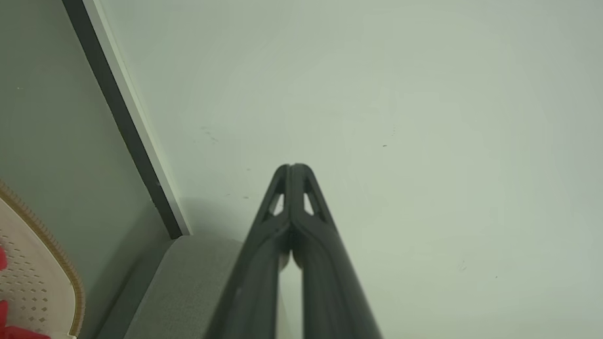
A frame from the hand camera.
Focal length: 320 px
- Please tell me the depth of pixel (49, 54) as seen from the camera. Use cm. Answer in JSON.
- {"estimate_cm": 53.9}
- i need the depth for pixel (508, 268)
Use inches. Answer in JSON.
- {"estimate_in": 32.9}
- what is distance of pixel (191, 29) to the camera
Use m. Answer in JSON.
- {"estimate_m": 0.548}
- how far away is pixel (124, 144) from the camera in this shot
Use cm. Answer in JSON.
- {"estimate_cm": 69.3}
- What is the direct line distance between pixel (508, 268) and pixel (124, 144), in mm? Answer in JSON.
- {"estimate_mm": 1004}
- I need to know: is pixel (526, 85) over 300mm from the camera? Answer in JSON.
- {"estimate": true}
